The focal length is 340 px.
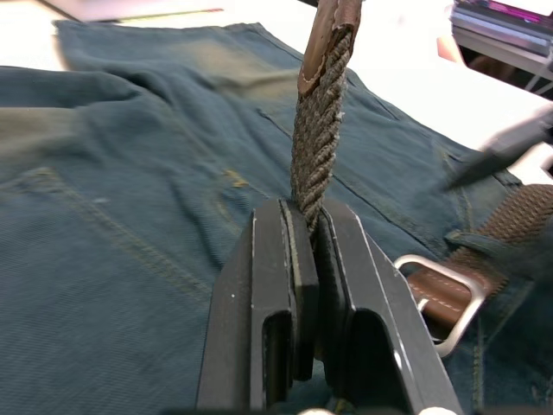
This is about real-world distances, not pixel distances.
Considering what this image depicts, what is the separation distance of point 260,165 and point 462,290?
0.155 metres

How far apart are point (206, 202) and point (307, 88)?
0.466 ft

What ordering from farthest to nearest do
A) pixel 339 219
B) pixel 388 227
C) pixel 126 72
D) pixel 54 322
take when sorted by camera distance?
pixel 126 72 → pixel 388 227 → pixel 54 322 → pixel 339 219

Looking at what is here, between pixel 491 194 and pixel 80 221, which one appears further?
pixel 491 194

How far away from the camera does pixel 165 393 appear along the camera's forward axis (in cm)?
13.3

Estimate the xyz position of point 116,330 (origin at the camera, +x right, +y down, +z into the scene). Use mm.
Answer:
(-69, 54, 148)

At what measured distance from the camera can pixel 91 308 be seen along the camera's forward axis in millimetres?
153

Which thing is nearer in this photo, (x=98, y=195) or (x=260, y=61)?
(x=98, y=195)

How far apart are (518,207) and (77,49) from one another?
43.2 centimetres

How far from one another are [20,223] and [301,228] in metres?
0.171

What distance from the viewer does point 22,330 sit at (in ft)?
0.457

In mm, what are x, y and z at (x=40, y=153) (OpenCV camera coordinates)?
(-143, -33, 205)

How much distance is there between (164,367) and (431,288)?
0.440ft

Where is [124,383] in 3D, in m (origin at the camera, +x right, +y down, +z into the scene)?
(-0.059, 0.069, 0.133)

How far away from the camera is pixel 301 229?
7.2 centimetres

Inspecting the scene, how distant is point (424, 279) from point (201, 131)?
19.2cm

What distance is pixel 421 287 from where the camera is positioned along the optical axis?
178 millimetres

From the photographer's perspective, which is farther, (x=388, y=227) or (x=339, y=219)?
(x=388, y=227)

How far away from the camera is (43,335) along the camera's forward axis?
140 millimetres

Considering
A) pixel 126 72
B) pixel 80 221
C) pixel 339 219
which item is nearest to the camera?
pixel 339 219

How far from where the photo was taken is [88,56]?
1.153 ft

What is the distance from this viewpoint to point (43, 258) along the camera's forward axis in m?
0.165

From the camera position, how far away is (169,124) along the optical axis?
0.264m
